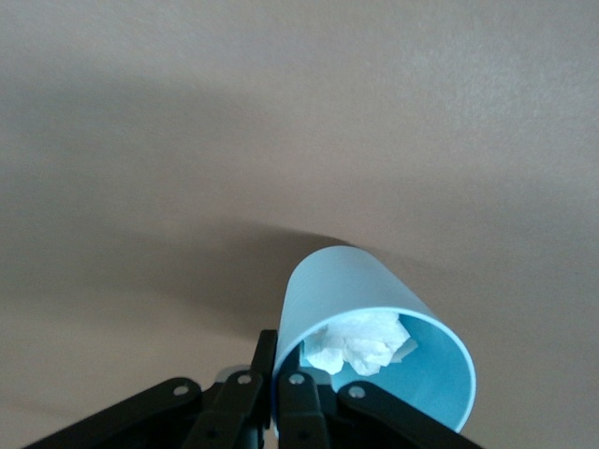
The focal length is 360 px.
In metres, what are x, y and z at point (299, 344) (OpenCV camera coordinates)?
(-0.001, 0.048, 0.149)

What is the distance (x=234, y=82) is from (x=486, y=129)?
126 millimetres

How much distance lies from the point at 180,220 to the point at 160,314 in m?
0.065

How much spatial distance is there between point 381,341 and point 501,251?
9.3cm

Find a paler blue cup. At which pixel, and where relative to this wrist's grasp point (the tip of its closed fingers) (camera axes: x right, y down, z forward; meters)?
(346,291), offset (0.027, -0.039, -0.028)

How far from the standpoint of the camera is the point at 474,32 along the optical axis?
0.165 meters

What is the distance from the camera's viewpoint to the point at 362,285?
14.0 cm

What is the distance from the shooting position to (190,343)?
231 mm

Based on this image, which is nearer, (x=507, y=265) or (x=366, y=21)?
(x=366, y=21)

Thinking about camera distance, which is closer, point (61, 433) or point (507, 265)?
point (61, 433)

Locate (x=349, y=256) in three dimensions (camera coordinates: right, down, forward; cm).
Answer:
(2.4, 1.4, 18.3)

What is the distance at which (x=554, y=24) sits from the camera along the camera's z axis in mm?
163

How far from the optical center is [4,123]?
0.186m

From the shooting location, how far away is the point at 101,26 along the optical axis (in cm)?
16.9

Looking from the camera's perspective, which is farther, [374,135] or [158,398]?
[374,135]

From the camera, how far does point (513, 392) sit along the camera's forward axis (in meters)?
0.236

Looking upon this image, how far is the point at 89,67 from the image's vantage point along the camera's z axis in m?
0.175

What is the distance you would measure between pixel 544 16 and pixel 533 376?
207 mm
